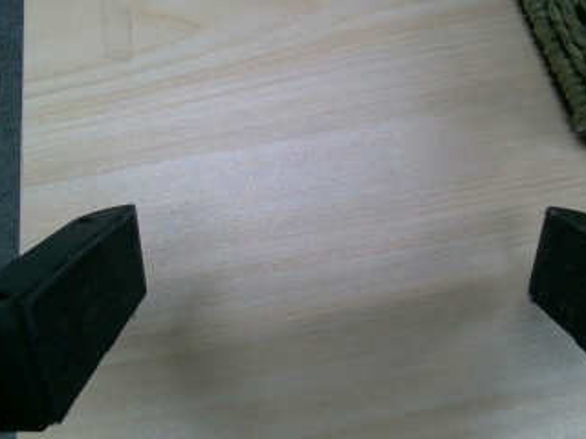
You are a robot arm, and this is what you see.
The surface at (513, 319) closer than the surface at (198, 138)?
yes

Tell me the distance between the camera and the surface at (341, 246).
4.4 inches

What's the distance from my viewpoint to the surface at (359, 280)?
4.3 inches

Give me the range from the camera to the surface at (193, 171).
4.8 inches

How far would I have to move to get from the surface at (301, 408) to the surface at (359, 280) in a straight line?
1.4 inches

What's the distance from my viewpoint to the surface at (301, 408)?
4.0 inches

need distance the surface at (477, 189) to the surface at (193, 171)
3.3 inches

